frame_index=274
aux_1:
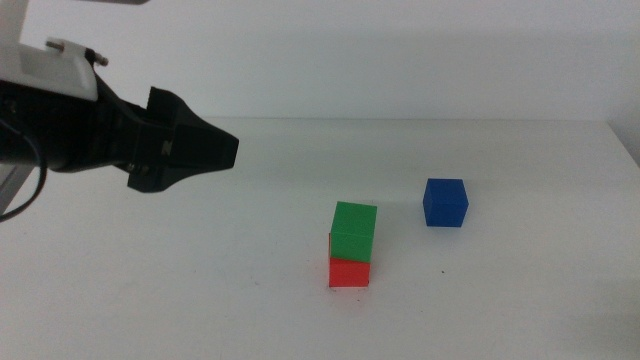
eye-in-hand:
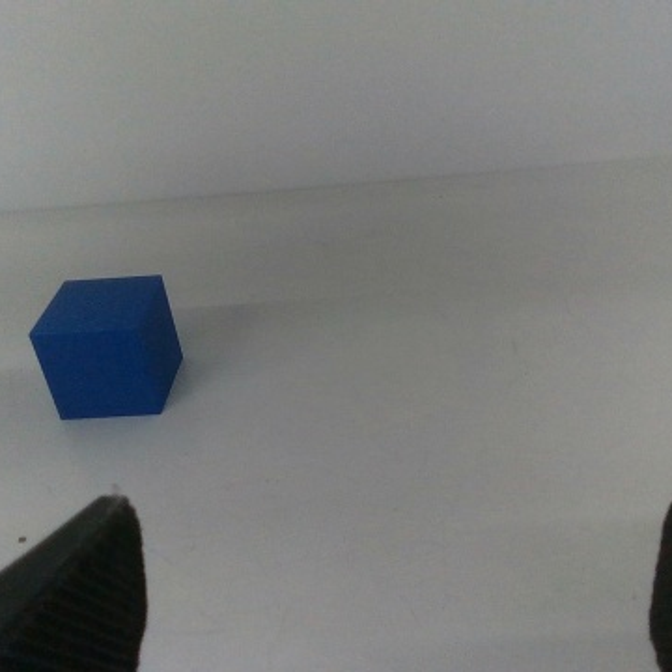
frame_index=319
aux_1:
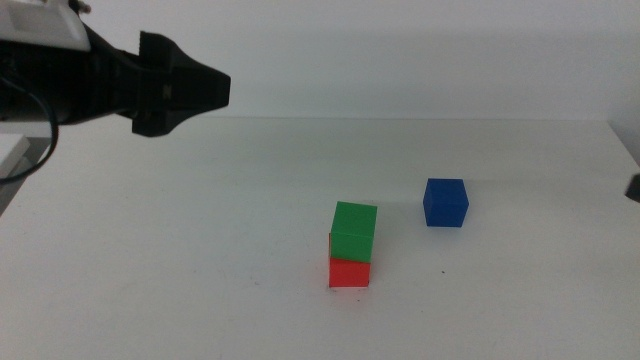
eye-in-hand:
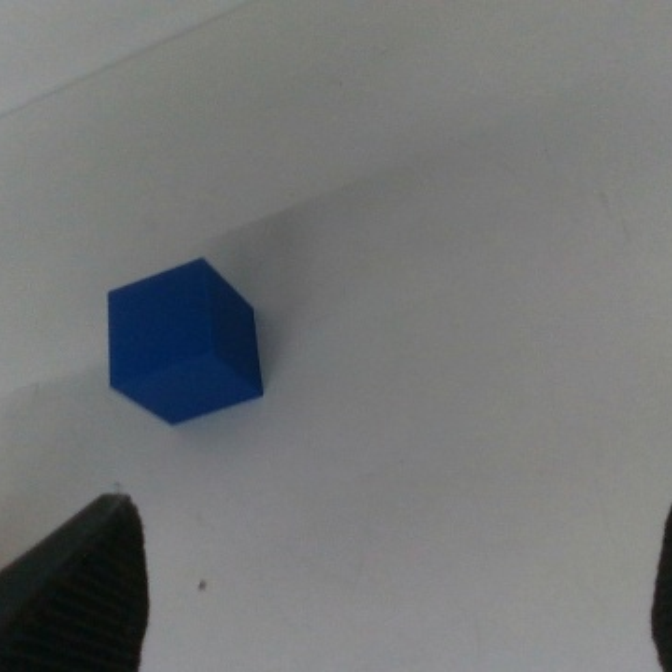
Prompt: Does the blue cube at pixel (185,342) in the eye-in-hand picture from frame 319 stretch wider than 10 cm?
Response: no

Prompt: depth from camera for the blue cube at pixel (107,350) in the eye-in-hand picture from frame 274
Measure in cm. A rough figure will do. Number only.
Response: 39

